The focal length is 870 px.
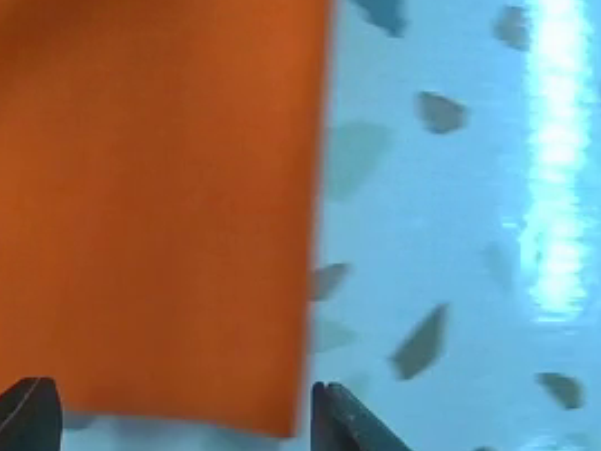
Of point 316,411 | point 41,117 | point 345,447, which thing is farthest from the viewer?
point 41,117

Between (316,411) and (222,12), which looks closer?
(316,411)

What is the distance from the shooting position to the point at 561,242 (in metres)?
0.19

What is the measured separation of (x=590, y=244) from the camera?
192 millimetres

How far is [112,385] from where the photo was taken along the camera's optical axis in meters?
0.18

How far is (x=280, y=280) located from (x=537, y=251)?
56mm

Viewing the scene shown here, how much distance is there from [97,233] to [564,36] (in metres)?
0.11

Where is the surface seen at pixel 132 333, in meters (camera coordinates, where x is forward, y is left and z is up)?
(0.184, 0.036, -0.023)

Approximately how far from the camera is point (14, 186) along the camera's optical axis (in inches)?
7.21

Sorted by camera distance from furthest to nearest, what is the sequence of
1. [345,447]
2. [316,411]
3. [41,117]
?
[41,117] → [316,411] → [345,447]

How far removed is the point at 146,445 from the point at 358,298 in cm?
5.7

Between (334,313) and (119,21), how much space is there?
0.08 metres

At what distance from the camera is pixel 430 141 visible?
194 millimetres

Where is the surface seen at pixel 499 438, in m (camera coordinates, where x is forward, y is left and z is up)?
(0.189, -0.042, -0.046)

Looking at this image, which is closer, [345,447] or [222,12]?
[345,447]

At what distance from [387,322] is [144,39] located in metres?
0.08

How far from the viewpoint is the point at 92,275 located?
0.601 ft

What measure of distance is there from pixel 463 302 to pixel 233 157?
0.06 meters

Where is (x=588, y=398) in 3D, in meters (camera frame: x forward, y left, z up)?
(0.190, -0.061, -0.037)

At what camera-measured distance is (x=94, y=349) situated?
183 millimetres

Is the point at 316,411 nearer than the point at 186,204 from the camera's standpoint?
Yes

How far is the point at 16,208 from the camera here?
0.18m

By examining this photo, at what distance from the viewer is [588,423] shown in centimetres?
18.9
